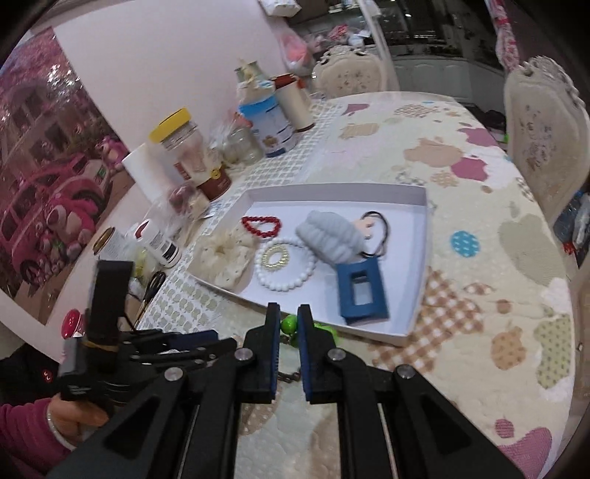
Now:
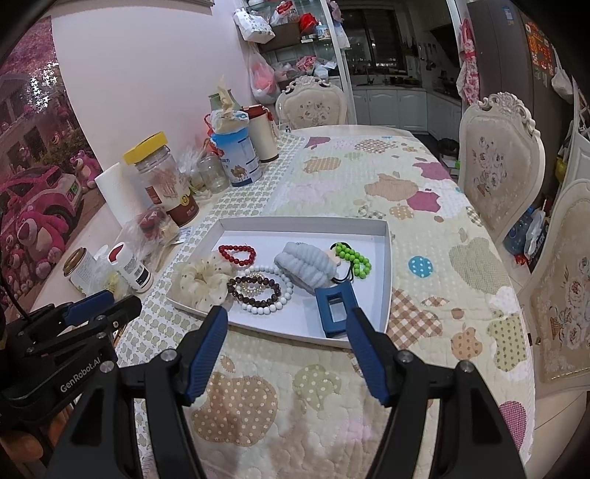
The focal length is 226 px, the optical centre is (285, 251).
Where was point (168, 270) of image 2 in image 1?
[194, 244]
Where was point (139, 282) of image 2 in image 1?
[166, 257]
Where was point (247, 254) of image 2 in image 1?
[272, 226]
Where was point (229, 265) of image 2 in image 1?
[251, 237]
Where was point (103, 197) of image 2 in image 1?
[132, 177]
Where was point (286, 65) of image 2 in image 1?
[318, 36]
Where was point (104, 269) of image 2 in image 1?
[131, 246]
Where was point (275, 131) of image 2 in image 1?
[308, 100]
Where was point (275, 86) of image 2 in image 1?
[309, 57]
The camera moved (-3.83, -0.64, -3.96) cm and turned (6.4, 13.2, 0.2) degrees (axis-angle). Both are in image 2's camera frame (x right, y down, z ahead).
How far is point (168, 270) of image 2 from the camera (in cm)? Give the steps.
In image 1: (194, 244)
Lens distortion: too large to triangulate
Depth by eye ≈ 43.9 cm
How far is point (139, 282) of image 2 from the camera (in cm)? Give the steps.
In image 1: (166, 257)
Lens distortion: too large to triangulate
Depth by eye ≈ 39.8 cm
